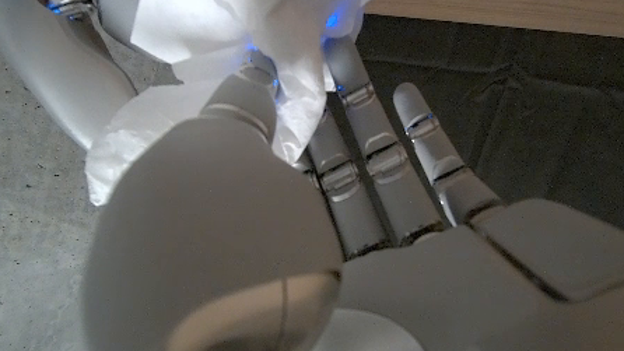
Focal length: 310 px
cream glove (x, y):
Not in this picture.
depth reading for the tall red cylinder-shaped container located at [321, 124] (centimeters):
No tall red cylinder-shaped container in view.
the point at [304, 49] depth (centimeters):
11.3
